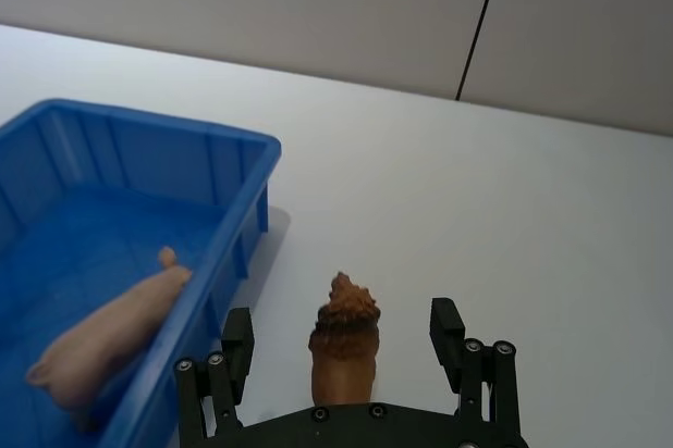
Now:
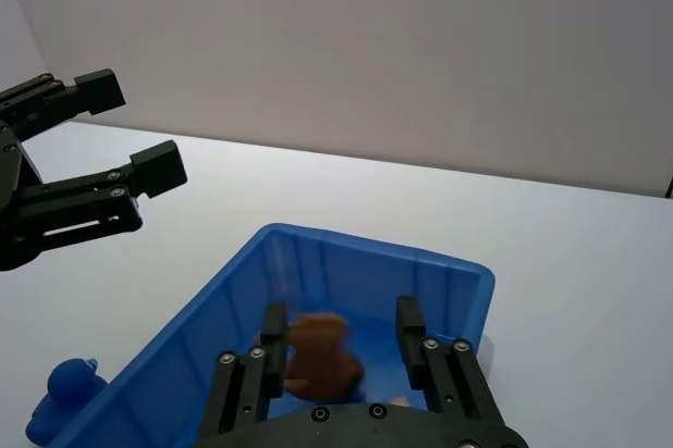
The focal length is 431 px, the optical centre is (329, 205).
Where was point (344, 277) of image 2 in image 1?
[139, 158]
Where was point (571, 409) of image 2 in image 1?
[349, 262]
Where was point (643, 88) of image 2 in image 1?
out of view
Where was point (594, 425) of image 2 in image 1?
[365, 272]
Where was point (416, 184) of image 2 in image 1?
[238, 81]
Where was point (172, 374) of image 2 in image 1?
out of view
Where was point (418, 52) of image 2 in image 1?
out of view
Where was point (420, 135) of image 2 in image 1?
[243, 31]
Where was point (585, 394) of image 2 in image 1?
[363, 249]
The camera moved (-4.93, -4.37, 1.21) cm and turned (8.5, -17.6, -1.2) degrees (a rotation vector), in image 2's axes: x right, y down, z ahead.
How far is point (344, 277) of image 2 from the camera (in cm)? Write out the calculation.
In image 1: (139, 158)
Lens distortion: small
Corrected for the turn = (139, 158) rotated by (-8.5, 17.6, 1.2) degrees = (283, 221)
Parallax in x = 283 − 344 = -61 px
Pixels from centre = 283 − 329 = -46 px
Depth = (focal length × move right − pixels from centre × move ahead) / parallax = (431 × (-4.93) − (-46) × 1.21) / (-61) = (-2124.83 − (-55.66)) / (-61) = -2069.17 / (-61) = 33.9 cm
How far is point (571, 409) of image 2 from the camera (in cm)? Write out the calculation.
In image 1: (349, 262)
Lens distortion: small
Corrected for the turn = (349, 262) rotated by (-8.5, 17.6, 1.2) degrees = (489, 337)
Parallax in x = 489 − 571 = -82 px
Pixels from centre = 489 − 329 = 160 px
Depth = (focal length × move right − pixels from centre × move ahead) / parallax = (431 × (-4.93) − 160 × 1.21) / (-82) = (-2124.83 − 193.6) / (-82) = -2318.43 / (-82) = 28.3 cm
